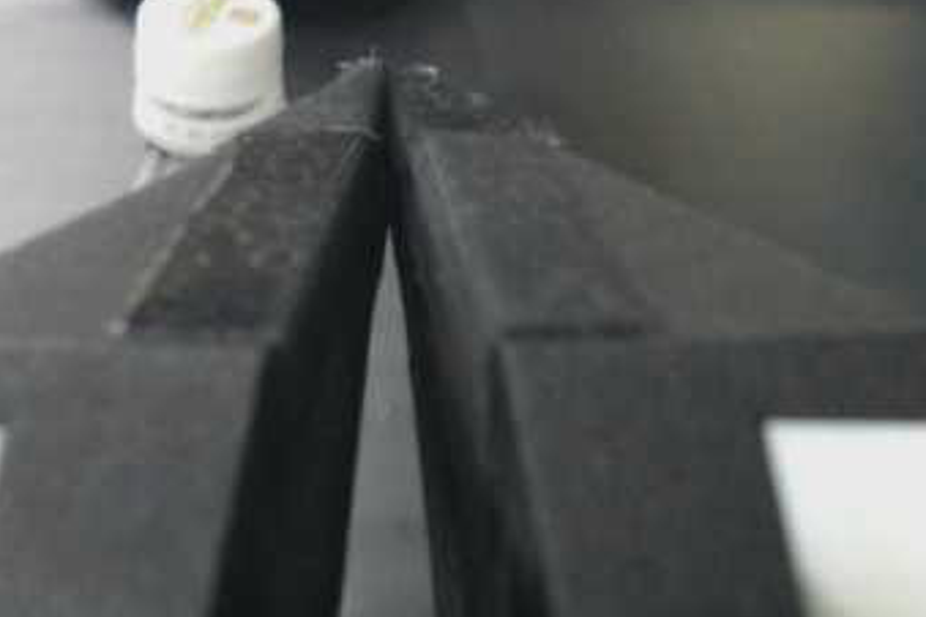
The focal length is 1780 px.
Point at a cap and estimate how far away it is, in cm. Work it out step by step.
Pixel: (208, 64)
Endpoints: (133, 80), (283, 74)
Apparent size = √((283 - 133)² + (80 - 74)²) = 150 px
True size ≈ 3.3 cm
Depth = focal length × true size / apparent size = 1780 × 3.3 / 150 = 39.2 cm
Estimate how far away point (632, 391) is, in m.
0.083
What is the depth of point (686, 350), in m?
0.087
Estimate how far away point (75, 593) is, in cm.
7.8
